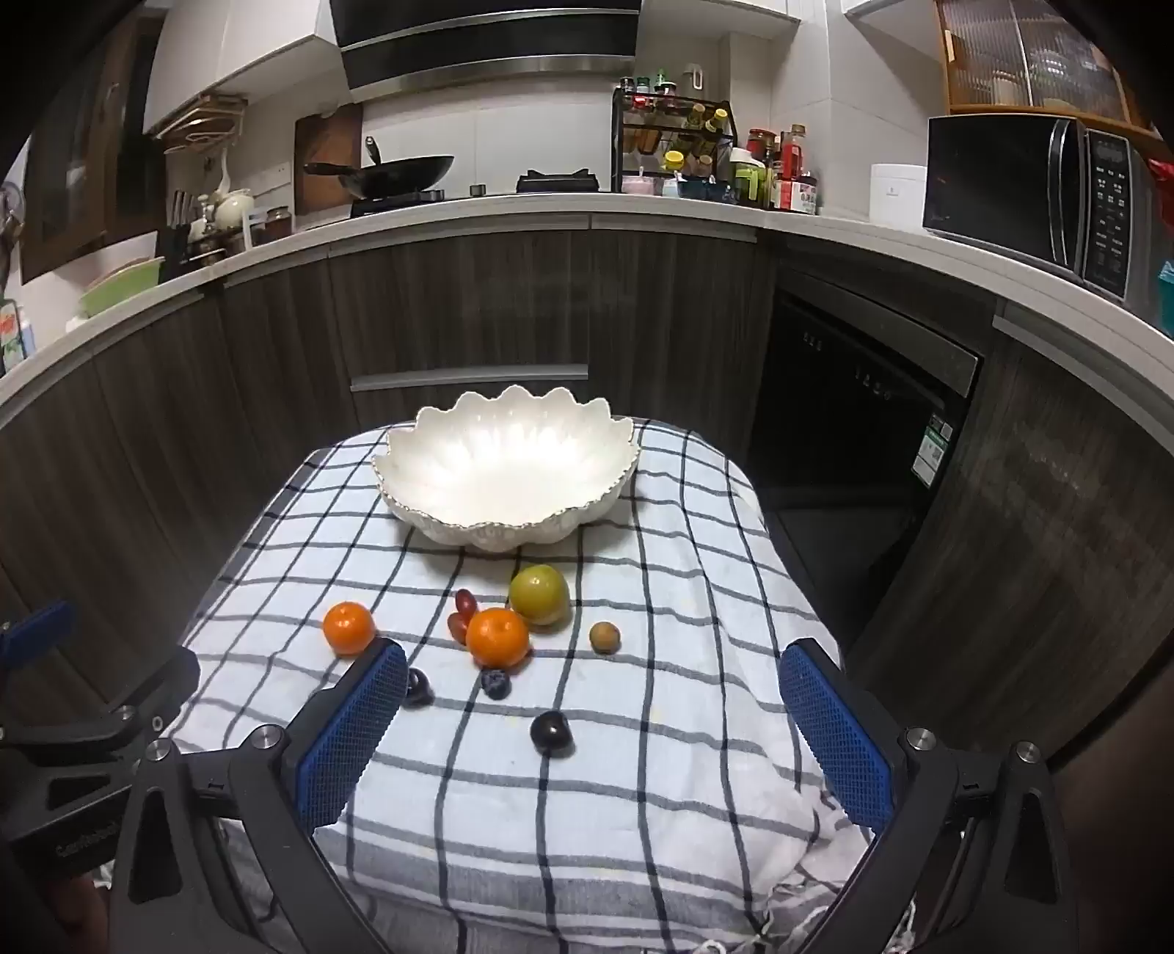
If a robot sorting these two by position mixed up its rule and ordered them left-to-right instead of right-to-left, which comes first, the small brown round fruit at 605,637 or the black wok?
the black wok
If the arm swaps the places of the small brown round fruit at 605,637 and the black wok, which way does the black wok travel in the image, left or right?
right
Which of the green-yellow fruit at 540,597 or the black wok survives longer if the picture is cropped downward from its top?
the green-yellow fruit
If the screen darkens row by row starting at the bottom, which of the black wok or the green-yellow fruit at 540,597 goes dark first?
the green-yellow fruit
If the small brown round fruit at 605,637 and the black wok were slid sideways until both sat on one line of sight from the camera, which would block the view of the other, the small brown round fruit at 605,637 or the black wok?
the small brown round fruit
Would a depth camera at this viewpoint give the small brown round fruit at 605,637 a lesser depth reading than the black wok?
yes
